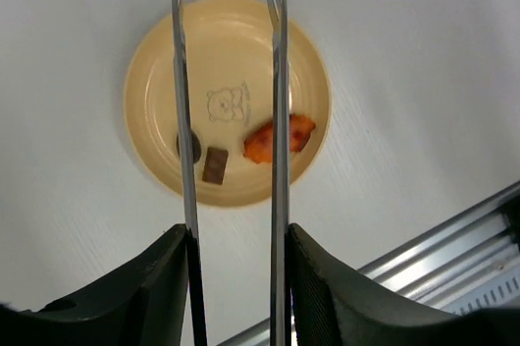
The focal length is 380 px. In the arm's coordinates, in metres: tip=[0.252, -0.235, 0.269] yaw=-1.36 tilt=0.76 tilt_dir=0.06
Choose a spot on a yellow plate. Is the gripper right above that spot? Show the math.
Yellow plate: pixel (227, 29)
Spot straight below the gripper: (206, 173)
Offset right in the picture ≈ 0.022 m
Offset up in the picture ≈ 0.138 m
Picture right, in the arm's axes = (cos(yaw), sin(yaw)) = (cos(-1.36), sin(-1.36)) = (0.209, -0.978)
Picture up, in the arm's axes = (-sin(yaw), cos(yaw)) = (0.978, 0.209)
Move = offset right * picture right + offset up * picture up = 0.022 * (0.209, -0.978) + 0.138 * (0.978, 0.209) = (0.140, 0.007) m
Goal = tip + move = (0.252, -0.235) + (0.140, 0.007) = (0.392, -0.228) m
Length of the move = sqrt(0.140^2 + 0.007^2) = 0.140 m
Lined up (within 0.02 m)? 0.140 >= 0.02, so no
